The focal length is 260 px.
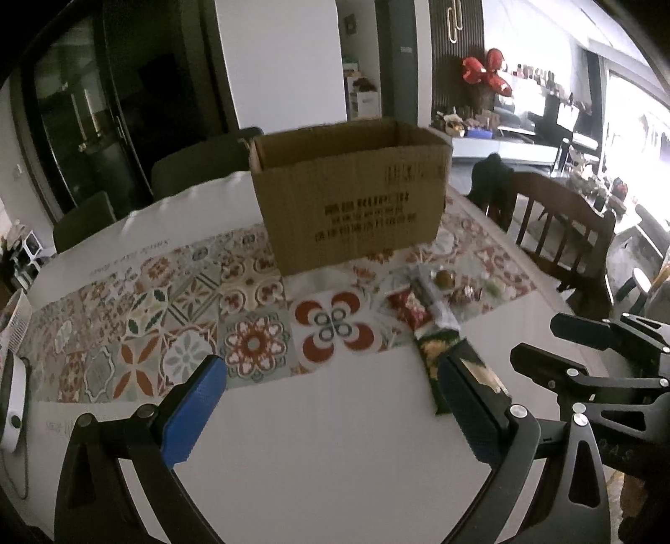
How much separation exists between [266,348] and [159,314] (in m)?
0.189

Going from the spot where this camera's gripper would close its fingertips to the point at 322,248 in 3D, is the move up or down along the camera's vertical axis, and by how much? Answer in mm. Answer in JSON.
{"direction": "up", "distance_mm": 80}

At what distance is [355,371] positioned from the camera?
0.244 metres

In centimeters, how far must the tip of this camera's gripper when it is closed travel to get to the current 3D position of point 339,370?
12.6

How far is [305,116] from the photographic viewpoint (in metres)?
1.182

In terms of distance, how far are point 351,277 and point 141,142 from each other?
5.369ft

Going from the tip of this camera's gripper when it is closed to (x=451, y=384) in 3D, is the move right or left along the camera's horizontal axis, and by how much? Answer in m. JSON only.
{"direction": "right", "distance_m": 0.049}

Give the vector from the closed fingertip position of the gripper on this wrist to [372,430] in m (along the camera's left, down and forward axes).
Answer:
(-0.037, 0.096, 0.072)

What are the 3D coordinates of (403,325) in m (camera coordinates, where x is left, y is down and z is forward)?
(-0.078, 0.045, 0.273)

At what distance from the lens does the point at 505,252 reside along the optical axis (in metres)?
0.333

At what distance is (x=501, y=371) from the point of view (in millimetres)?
219

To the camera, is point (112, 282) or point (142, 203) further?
point (142, 203)

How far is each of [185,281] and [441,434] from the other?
0.394m

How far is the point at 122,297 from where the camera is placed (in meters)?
0.350

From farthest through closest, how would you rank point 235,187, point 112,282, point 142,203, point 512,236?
1. point 512,236
2. point 142,203
3. point 235,187
4. point 112,282

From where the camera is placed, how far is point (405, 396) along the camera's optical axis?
0.220 meters

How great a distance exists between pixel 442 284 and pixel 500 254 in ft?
0.443

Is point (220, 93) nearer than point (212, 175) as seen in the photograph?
No

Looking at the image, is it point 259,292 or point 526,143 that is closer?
point 259,292

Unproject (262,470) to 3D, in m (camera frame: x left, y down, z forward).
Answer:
(0.062, 0.168, 0.181)

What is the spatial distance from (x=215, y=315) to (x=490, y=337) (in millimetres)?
334

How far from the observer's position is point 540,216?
1518 millimetres

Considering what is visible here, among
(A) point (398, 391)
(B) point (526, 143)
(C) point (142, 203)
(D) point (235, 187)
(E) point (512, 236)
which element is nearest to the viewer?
(A) point (398, 391)

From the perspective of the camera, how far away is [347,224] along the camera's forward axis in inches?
11.75

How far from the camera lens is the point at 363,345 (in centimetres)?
26.2

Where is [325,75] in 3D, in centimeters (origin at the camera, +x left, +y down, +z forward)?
(3.3, -110.1, 102.9)

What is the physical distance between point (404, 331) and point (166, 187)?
732 mm
